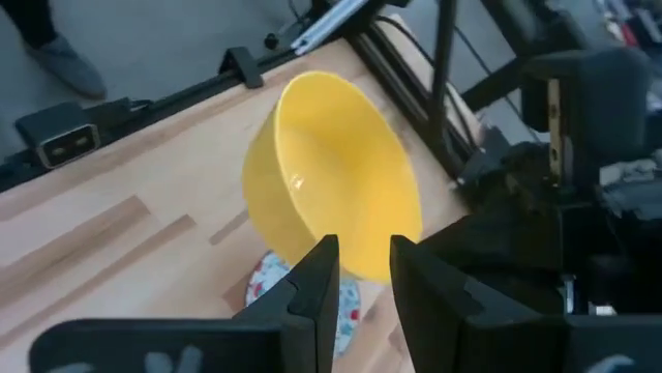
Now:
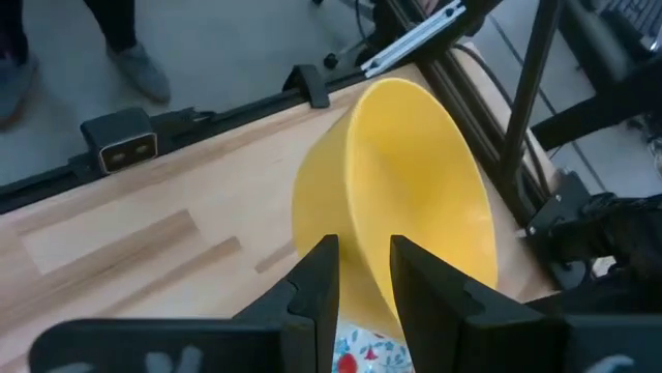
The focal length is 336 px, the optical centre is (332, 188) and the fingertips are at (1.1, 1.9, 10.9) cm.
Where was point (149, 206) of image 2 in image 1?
[97, 196]
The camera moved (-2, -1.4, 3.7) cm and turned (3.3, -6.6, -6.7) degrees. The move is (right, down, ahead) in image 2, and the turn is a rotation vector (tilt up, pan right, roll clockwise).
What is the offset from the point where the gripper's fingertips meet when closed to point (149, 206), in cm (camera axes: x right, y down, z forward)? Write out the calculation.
Match in image 1: (97, 196)
Lens distortion: small, but the shift is too small to rely on once the turn is undone
Depth by eye ≈ 29.3 cm
Right of the camera = (x - centre x) × depth / focal length = (149 - 332) × 29.3 / 336 = -16.0 cm
Down from the camera = (y - centre y) × depth / focal length = (206 - 188) × 29.3 / 336 = 1.6 cm
Offset = (right, down, depth) - fingertips = (-16.0, 1.6, 29.3) - (1.1, 1.9, 10.9) = (-17.1, -0.3, 18.4) cm
Between the fingers? no
